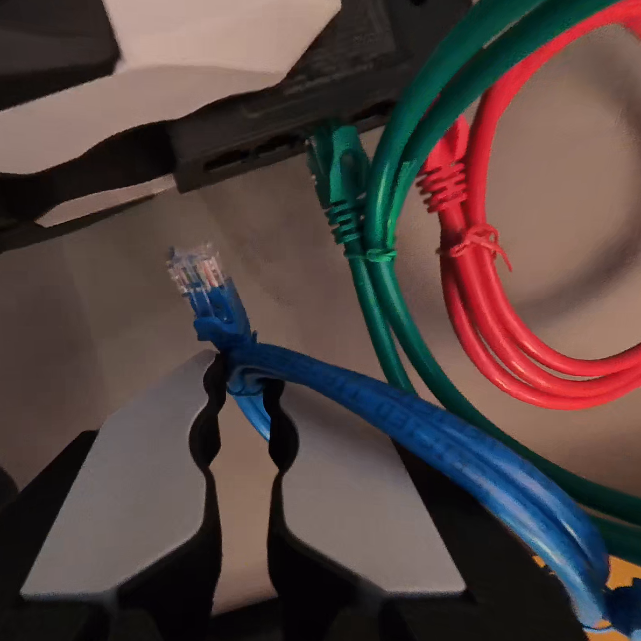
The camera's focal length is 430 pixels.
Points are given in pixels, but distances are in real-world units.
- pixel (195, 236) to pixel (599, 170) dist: 16.9 cm
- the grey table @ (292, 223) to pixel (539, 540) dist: 16.2 cm
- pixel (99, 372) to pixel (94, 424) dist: 3.5 cm
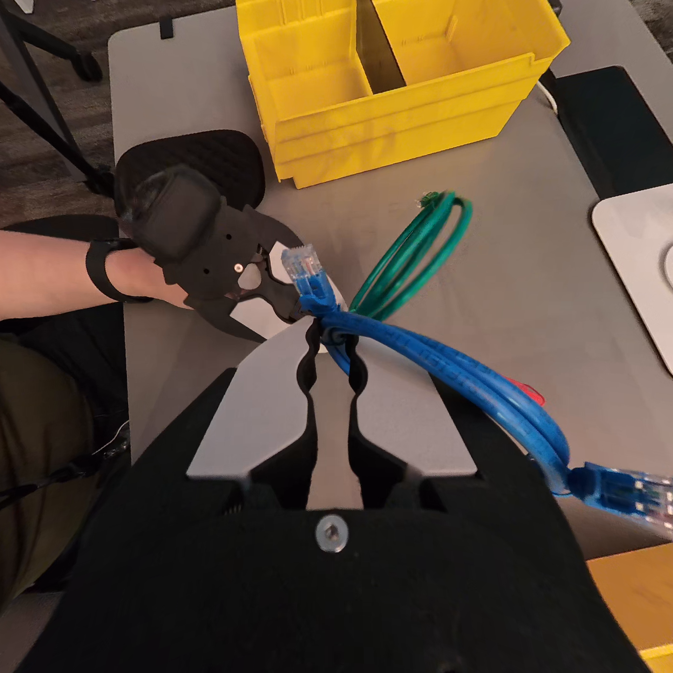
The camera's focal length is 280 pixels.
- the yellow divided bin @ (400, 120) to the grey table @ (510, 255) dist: 18.9 cm
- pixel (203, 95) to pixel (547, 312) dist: 53.0 cm
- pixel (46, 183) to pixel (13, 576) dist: 166.2 cm
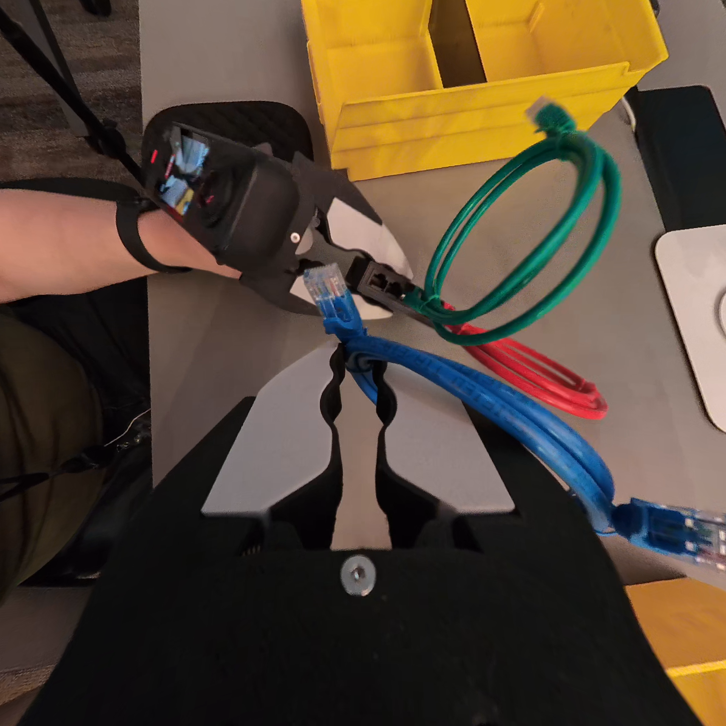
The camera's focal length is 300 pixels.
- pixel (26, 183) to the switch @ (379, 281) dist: 58.5 cm
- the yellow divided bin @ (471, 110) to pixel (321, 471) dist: 34.4 cm
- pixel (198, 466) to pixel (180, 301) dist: 30.4 cm
